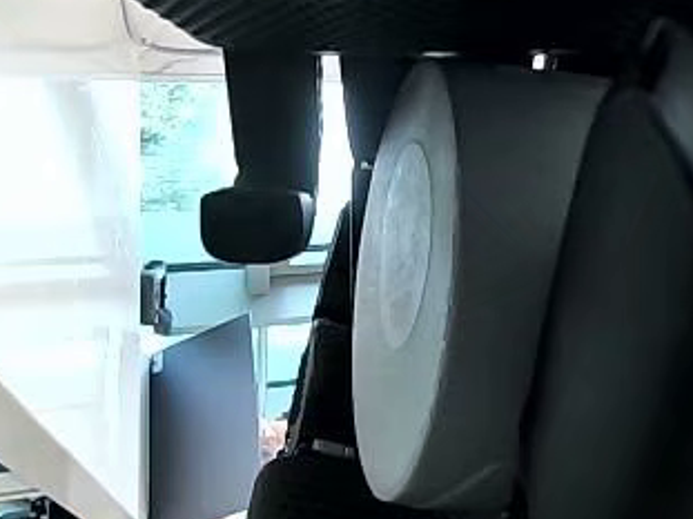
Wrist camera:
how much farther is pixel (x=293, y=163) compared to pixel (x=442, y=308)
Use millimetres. 62 mm
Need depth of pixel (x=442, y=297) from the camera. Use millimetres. 66 mm
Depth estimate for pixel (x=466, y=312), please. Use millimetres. 64 mm
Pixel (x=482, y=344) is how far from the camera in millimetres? 65 mm
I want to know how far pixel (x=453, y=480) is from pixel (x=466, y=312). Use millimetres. 20 mm
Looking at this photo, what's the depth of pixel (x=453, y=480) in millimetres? 72 mm
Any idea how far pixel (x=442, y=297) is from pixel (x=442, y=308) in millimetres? 1 mm
